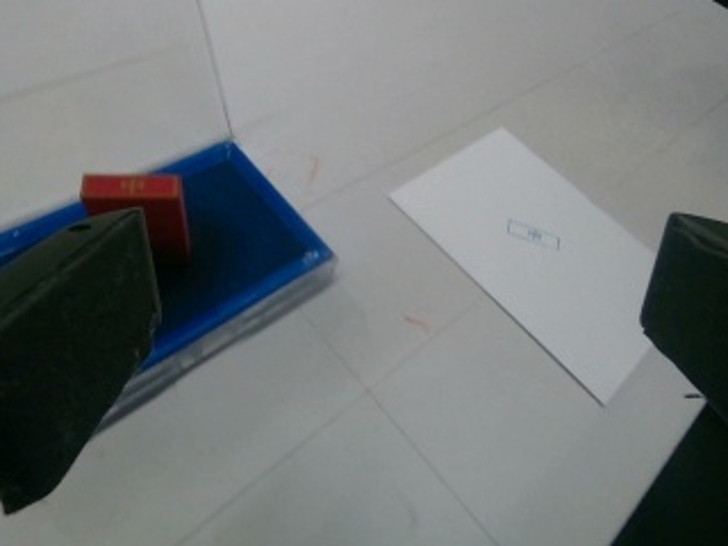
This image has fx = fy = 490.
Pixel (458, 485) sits 19.4 centimetres from the camera.
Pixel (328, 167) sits 27.2 centimetres from the camera.
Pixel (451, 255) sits 25.4 centimetres from the camera.
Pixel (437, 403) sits 21.1 centimetres from the camera.
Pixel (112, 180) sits 17.2 centimetres from the camera.
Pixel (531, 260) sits 26.3 centimetres from the camera.
